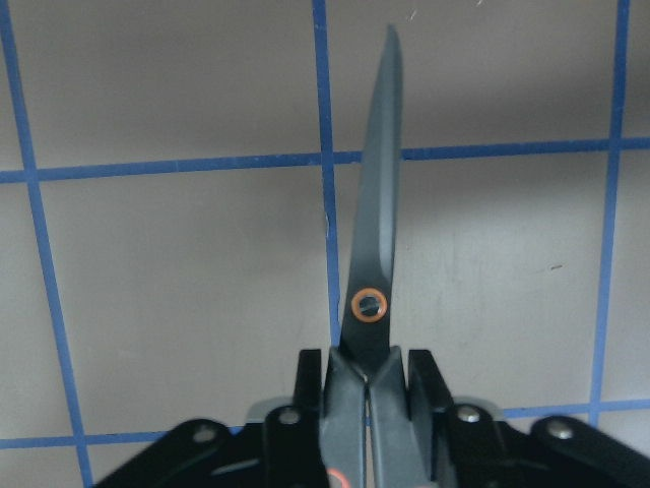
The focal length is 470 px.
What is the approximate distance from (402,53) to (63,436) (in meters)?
0.440

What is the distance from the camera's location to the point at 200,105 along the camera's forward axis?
0.372m

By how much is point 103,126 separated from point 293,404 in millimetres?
331

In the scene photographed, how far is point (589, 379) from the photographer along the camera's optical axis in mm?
422

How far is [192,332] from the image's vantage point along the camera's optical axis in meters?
0.404

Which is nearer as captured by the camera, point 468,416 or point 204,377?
point 468,416

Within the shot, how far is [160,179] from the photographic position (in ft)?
1.254

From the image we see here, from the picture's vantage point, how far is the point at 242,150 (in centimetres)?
38.0

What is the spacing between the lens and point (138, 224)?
1.272ft

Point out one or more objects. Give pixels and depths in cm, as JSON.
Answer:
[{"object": "closed blades", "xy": [376, 234], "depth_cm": 14.3}]

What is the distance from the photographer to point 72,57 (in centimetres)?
36.3

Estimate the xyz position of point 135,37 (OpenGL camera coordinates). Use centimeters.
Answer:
(-15.0, 15.9, -36.2)

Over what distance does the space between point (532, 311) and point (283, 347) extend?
0.219 m

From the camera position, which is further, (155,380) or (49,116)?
(155,380)

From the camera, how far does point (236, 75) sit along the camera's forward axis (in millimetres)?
369

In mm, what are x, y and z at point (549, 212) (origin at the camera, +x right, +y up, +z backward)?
(186, 25, -396)

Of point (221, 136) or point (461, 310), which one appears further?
point (461, 310)

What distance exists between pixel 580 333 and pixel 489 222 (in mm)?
133
